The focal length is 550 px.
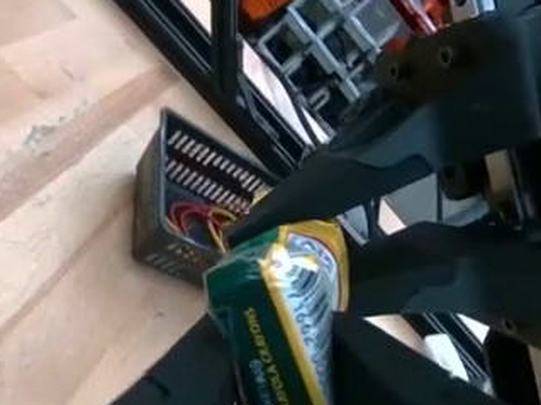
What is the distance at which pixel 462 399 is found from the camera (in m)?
0.067

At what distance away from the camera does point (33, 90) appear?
1.226ft

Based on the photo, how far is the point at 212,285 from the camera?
87mm

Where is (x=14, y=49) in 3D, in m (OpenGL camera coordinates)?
(-0.182, 0.108, -0.381)

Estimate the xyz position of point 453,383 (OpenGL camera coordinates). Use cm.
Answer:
(2.3, -2.3, -7.0)

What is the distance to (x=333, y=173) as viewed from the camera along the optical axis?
0.437ft

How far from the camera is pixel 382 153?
0.133 metres

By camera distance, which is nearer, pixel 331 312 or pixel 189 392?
pixel 189 392

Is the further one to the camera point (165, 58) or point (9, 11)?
point (165, 58)

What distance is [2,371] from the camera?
0.253 metres

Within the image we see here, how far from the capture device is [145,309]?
0.342 meters

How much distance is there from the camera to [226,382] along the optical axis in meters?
0.076

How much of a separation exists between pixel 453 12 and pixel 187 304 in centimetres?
27.3

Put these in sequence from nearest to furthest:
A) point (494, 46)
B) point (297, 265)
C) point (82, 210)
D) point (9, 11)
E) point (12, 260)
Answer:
point (297, 265) → point (494, 46) → point (12, 260) → point (82, 210) → point (9, 11)

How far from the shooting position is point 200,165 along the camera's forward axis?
0.424 m

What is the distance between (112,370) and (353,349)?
0.252 meters

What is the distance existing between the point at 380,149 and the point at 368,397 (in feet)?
0.229

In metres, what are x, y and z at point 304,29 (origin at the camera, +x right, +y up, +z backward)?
(0.118, 0.627, -2.060)

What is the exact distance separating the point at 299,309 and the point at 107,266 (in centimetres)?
27.5

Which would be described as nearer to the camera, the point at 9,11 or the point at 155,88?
the point at 9,11

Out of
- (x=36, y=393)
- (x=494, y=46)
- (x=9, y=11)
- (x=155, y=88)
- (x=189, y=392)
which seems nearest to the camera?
(x=189, y=392)

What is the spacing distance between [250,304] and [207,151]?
34.2 centimetres

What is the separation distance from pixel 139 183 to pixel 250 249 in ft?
1.018
